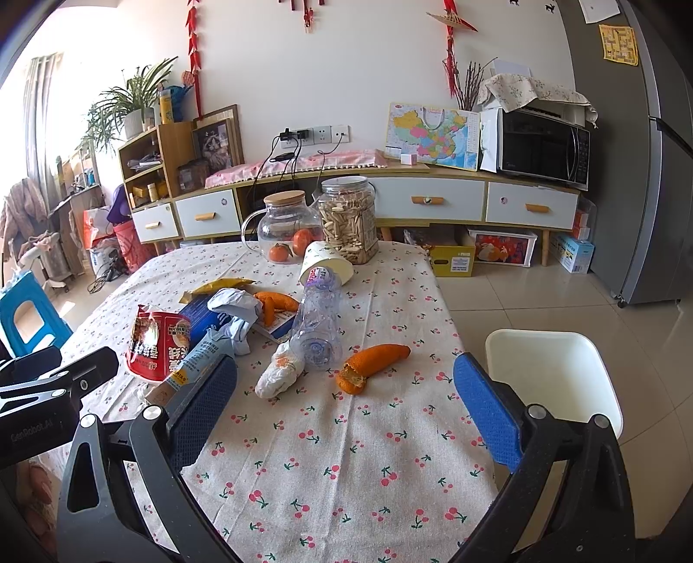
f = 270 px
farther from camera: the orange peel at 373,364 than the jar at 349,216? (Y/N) N
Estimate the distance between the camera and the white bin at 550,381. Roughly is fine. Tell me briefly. Roughly 38 centimeters.
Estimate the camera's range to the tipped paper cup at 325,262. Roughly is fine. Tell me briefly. Somewhere near 40 centimeters.
